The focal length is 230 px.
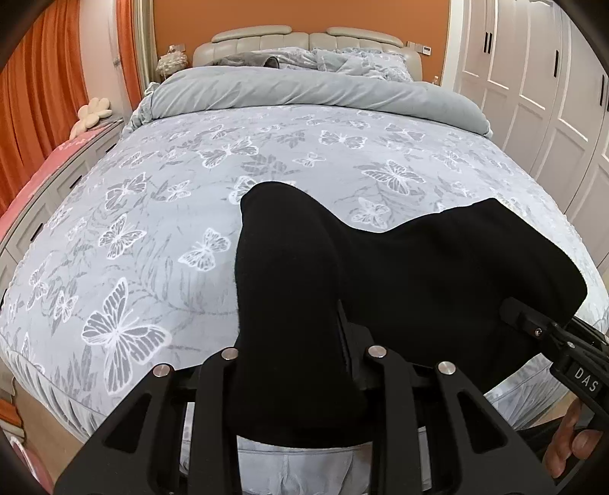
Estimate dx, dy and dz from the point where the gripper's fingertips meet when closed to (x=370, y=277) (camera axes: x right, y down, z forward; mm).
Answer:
(50, -13, 39)

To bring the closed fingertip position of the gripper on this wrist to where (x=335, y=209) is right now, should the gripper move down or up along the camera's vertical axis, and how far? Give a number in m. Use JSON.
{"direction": "up", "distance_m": 0.094}

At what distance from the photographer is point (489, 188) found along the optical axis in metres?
0.451

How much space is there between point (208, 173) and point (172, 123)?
59.1 cm

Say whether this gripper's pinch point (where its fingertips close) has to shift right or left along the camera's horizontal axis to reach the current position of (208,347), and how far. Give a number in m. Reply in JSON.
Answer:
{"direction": "left", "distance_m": 0.098}

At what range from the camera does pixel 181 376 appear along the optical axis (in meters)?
0.070

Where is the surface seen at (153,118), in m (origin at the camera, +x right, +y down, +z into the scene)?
(-0.729, -0.628, 0.847)

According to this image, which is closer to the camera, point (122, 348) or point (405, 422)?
point (405, 422)

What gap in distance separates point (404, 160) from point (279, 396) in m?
0.570

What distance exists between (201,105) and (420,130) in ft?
3.011

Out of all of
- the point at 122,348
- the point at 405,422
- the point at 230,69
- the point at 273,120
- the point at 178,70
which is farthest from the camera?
the point at 178,70

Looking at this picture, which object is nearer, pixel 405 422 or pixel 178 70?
pixel 405 422

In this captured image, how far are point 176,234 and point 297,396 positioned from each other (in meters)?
0.335

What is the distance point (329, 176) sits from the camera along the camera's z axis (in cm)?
43.4

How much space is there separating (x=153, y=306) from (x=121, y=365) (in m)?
0.090

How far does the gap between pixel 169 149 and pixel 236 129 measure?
0.708 feet

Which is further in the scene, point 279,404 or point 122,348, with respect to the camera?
point 122,348

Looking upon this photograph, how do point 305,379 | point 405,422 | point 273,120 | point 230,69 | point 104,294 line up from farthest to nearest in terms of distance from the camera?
point 230,69 > point 273,120 > point 104,294 > point 305,379 > point 405,422

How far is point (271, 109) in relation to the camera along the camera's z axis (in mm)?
797

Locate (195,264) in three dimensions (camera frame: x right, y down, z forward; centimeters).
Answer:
(-14.3, 2.3, 29.0)

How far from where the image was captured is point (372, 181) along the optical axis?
0.425 metres

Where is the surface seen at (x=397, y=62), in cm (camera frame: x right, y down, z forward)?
(66.1, -128.7, 115.2)

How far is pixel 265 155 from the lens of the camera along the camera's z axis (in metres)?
0.497

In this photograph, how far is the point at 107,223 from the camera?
348mm

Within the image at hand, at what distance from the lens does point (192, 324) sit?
0.232m

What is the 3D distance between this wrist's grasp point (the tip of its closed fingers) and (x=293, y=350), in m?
0.054

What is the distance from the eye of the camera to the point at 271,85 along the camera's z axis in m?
0.808
